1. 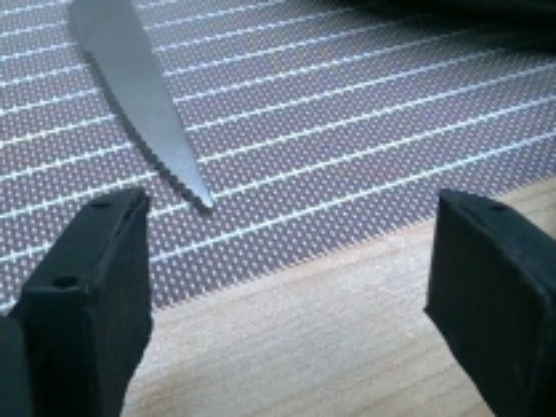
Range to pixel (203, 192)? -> The camera is 146mm from pixel (203, 192).
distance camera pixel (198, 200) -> Close to 145mm.
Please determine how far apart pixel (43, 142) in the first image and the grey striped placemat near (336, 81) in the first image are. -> About 88mm, straight-line.
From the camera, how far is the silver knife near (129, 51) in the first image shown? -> It's 179mm away.
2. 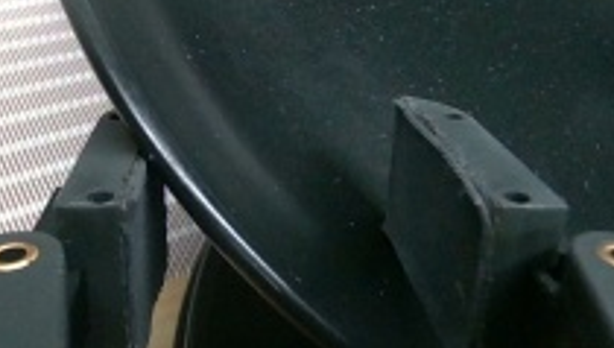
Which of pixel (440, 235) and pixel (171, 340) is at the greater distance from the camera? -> Pixel (171, 340) is the more distant one.
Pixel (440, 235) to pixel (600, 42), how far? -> Close to 129mm.
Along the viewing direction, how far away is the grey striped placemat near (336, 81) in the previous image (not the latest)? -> 179mm.
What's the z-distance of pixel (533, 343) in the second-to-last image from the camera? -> It's about 73mm away.
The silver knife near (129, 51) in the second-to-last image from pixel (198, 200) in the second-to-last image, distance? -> Straight line: 64mm.
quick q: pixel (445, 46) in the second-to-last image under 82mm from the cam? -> no
